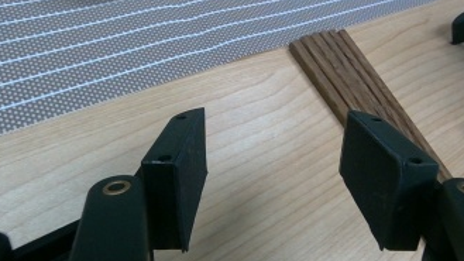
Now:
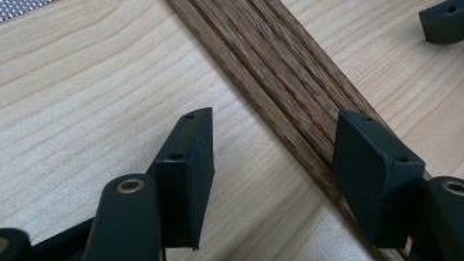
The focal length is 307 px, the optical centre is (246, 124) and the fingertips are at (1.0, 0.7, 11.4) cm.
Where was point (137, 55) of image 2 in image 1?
[289, 114]
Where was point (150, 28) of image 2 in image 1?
[297, 94]
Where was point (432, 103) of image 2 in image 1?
out of view
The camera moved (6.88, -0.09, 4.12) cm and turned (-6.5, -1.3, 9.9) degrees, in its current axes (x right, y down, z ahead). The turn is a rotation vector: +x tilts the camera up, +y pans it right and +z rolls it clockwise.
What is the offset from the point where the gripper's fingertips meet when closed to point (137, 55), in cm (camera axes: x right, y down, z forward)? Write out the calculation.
In image 1: (289, 114)
Lens distortion: small
With the camera's turn undone = (289, 114) rotated by (6.5, 1.3, -9.9) degrees = (291, 71)
Disparity in x = 291 - 137 = 154 px
Pixels from centre = 291 - 246 = 45 px
Depth = (focal length · move right - pixels from centre · move ahead) / disparity = (307 · 6.88 - 45 · 4.12) / 154 = (2112.16 - 185.4) / 154 = 1926.76 / 154 = 12.5 cm
Right of the camera = (x - centre x) · depth / focal length = (137 - 246) · 12.5 / 307 = -4.4 cm
Down from the camera = (y - centre y) · depth / focal length = (55 - 124) · 12.5 / 307 = -2.8 cm
Offset = (right, down, depth) - fingertips = (-4.4, -2.8, 12.5) - (1.0, 0.7, 11.4) = (-5.4, -3.5, 1.1) cm
If I closed now, would that point be between the fingertips? no
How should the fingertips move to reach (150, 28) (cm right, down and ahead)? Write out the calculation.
In image 1: (297, 94)
Lens distortion: small
With the camera's turn undone = (297, 94) rotated by (6.5, 1.3, -9.9) degrees = (296, 49)
Disparity in x = 296 - 150 = 146 px
Pixels from centre = 296 - 246 = 50 px
Depth = (focal length · move right - pixels from centre · move ahead) / disparity = (307 · 6.88 - 50 · 4.12) / 146 = (2112.16 - 206) / 146 = 1906.16 / 146 = 13.1 cm
Right of the camera = (x - centre x) · depth / focal length = (150 - 246) · 13.1 / 307 = -4.1 cm
Down from the camera = (y - centre y) · depth / focal length = (28 - 124) · 13.1 / 307 = -4.1 cm
Offset = (right, down, depth) - fingertips = (-4.1, -4.1, 13.1) - (1.0, 0.7, 11.4) = (-5.1, -4.8, 1.7) cm
If I closed now, would that point be between the fingertips? no
